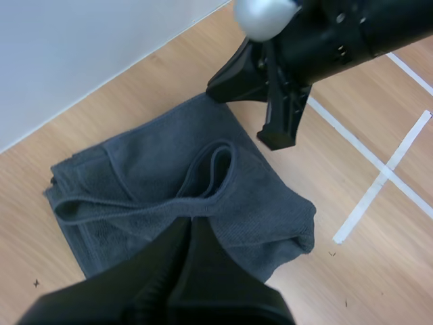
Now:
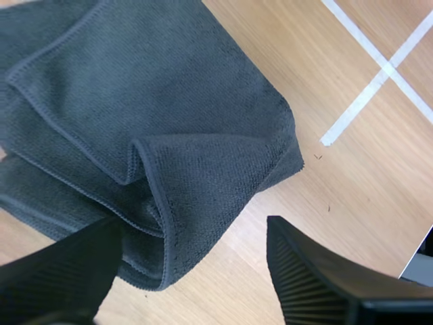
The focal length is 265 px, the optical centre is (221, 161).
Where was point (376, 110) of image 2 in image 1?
[380, 208]
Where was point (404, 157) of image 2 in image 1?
[411, 251]
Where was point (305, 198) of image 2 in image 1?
[323, 293]
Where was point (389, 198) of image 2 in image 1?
[401, 292]
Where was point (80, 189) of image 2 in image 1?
hidden
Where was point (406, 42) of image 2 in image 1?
[398, 148]
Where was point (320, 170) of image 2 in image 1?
[334, 266]
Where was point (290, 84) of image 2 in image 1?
[303, 190]
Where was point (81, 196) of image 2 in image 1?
hidden
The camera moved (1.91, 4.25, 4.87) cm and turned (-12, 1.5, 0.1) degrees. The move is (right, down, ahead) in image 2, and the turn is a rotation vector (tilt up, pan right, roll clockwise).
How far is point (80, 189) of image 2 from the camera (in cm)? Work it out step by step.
Match in image 1: hidden, so can't triangulate
Depth by eye ≈ 16.7 cm
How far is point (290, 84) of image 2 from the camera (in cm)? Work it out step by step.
Match in image 1: (303, 190)
Lens distortion: small
With the camera's turn undone = (303, 190) rotated by (12, -1.5, -0.1) degrees = (295, 134)
Parallax in y = 134 - 84 = 50 px
Pixels from centre = 134 - 161 = -27 px
Depth = (focal length × move down - pixels from centre × move ahead) / parallax = (265 × 4.25 - (-27) × 4.87) / 50 = (1126.25 - (-131.49)) / 50 = 1257.74 / 50 = 25.2 cm
